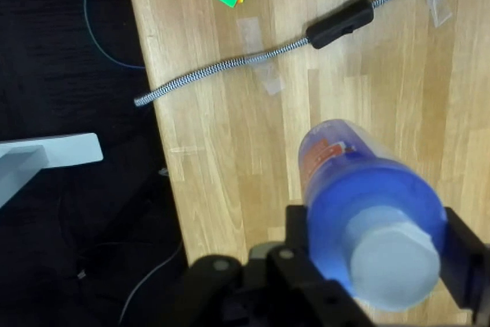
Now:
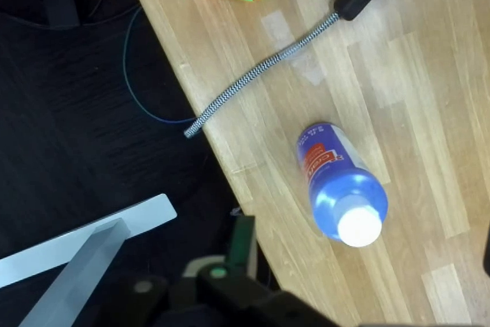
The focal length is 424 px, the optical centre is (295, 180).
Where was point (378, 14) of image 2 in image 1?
[343, 51]
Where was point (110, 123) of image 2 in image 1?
[55, 45]
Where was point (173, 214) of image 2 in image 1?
[99, 157]
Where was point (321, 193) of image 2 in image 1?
moved
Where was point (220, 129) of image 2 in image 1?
[170, 108]
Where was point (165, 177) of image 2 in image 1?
[99, 118]
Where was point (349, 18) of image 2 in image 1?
[316, 47]
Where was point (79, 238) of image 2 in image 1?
out of view
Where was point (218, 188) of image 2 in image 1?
[153, 143]
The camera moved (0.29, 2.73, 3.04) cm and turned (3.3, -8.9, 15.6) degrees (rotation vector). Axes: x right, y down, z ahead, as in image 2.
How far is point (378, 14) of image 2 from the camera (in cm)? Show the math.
Match in image 1: (343, 51)
Lens distortion: small
With the camera's turn undone = (343, 51) rotated by (-3.3, 8.9, -15.6) degrees = (375, 57)
Parallax in y = 57 - 14 = 43 px
Pixels from centre = 57 - 180 = -123 px
Depth = (focal length * move down - pixels from centre * move ahead) / parallax = (424 * 2.73 - (-123) * 3.04) / 43 = (1157.52 - (-373.92)) / 43 = 1531.44 / 43 = 35.6 cm
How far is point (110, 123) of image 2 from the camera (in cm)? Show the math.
Match in image 1: (55, 45)
Lens distortion: small
With the camera's turn undone = (55, 45) rotated by (-3.3, 8.9, -15.6) degrees = (116, 135)
Parallax in y = 135 - 123 = 12 px
Pixels from centre = 135 - 180 = -45 px
Depth = (focal length * move down - pixels from centre * move ahead) / parallax = (424 * 2.73 - (-45) * 3.04) / 12 = (1157.52 - (-136.8)) / 12 = 1294.32 / 12 = 107.9 cm
